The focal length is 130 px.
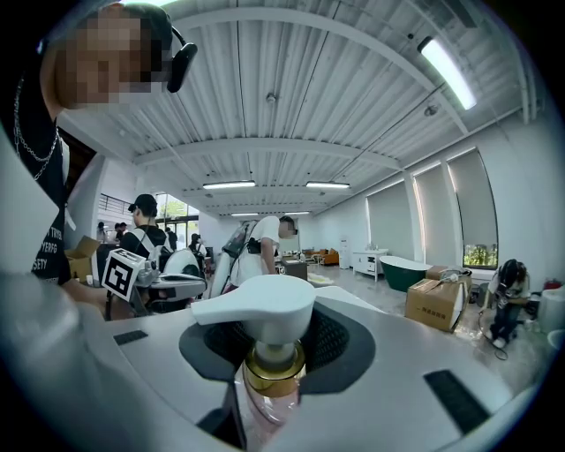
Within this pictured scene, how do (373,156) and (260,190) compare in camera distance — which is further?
(260,190)

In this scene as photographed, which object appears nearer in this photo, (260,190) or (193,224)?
(260,190)

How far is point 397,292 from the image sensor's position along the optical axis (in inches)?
82.37

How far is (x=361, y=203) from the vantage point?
162.78 inches

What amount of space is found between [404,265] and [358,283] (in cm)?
126.8

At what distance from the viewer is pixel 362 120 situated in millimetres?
1448

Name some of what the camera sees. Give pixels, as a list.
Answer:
- brown cardboard box (435, 304)

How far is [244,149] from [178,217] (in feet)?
17.423

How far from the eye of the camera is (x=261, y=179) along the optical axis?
3.307 meters

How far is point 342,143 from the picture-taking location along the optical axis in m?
2.029

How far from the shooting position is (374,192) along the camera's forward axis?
352.6 cm

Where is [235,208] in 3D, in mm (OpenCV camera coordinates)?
(-1693, -731, 4684)

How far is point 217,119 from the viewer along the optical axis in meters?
1.387

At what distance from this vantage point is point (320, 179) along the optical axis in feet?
11.503

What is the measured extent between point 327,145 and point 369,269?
3299 mm

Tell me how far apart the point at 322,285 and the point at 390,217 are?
2.607 metres

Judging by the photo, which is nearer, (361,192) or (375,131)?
(375,131)

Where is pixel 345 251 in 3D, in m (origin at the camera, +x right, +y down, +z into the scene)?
(2.478, 0.868, 4.872)
